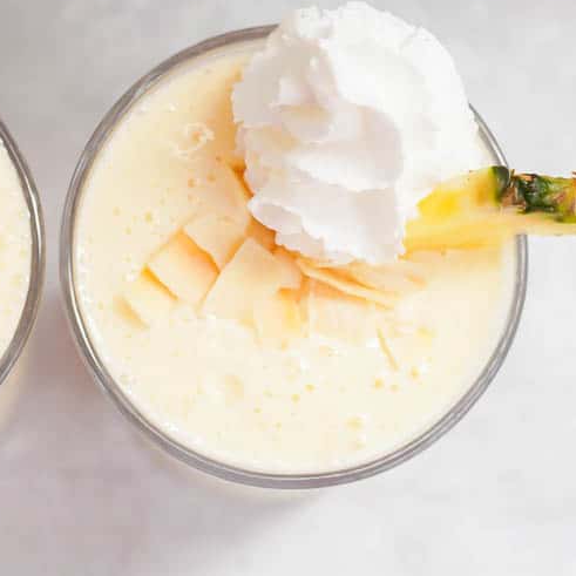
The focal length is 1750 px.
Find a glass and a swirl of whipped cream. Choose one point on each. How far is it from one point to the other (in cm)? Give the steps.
Glass: at (154, 428), depth ≈ 31.9 cm
Swirl of whipped cream: at (350, 130), depth ≈ 31.2 cm
Gap in the image plane ≈ 6.4 cm
Depth gap = 31.9 − 31.2 = 0.7 cm
Distance = √(gap in the image plane² + depth gap²) = √(6.4² + 0.7²) = 6.4 cm
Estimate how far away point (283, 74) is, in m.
0.318
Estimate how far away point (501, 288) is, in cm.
32.5
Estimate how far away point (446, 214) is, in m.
0.313
